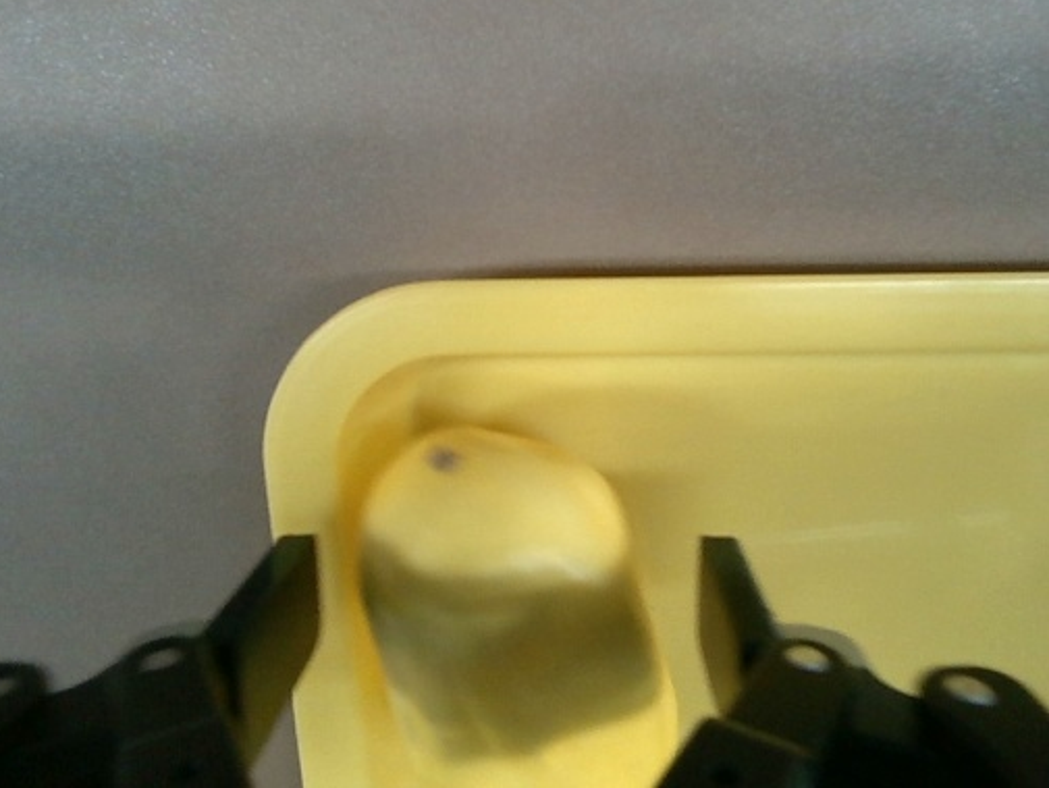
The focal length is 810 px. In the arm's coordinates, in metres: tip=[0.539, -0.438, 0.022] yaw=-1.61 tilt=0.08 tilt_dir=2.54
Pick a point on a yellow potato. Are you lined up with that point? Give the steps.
Yellow potato: pixel (501, 560)
Spot straight below the gripper: (508, 602)
Gap right in the image ≈ 0.001 m
Gap up in the image ≈ 0.018 m
Image right, in the arm's axes = (cos(yaw), sin(yaw)) = (cos(-1.61), sin(-1.61)) = (-0.039, -0.999)
Image up, in the arm's axes = (-sin(yaw), cos(yaw)) = (0.999, -0.039)
Move = gap right · image right + gap up · image up = 0.001 · (-0.039, -0.999) + 0.018 · (0.999, -0.039) = (0.018, -0.002) m
Target = tip + move = (0.539, -0.438) + (0.018, -0.002) = (0.557, -0.440) m
Distance to move = √(0.018² + (-0.002)²) = 0.018 m
Lined up (within 0.02 m)? 0.018 < 0.02, so yes
